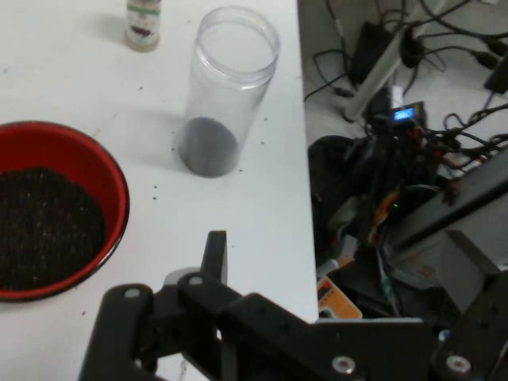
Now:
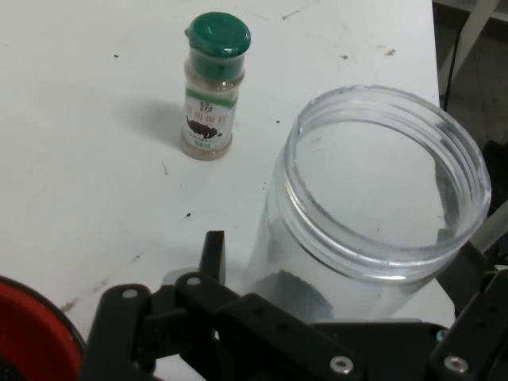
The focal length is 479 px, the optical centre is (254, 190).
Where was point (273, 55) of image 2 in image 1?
out of view
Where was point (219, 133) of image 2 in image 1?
[152, 33]
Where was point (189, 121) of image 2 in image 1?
[131, 26]
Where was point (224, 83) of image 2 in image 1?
[153, 0]
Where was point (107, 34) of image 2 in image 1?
out of view
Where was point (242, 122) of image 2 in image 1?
[164, 24]
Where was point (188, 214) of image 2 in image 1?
[141, 88]
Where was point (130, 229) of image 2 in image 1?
[105, 100]
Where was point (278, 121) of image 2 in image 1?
[189, 21]
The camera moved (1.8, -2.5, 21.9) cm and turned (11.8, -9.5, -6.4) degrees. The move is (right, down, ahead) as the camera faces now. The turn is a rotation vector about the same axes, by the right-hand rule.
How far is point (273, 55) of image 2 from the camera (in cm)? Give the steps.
Same point in image 1: out of view, so can't triangulate
Depth by eye: about 42.9 cm
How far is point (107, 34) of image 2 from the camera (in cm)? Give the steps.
Same point in image 1: out of view, so can't triangulate
Depth by eye: about 41.4 cm
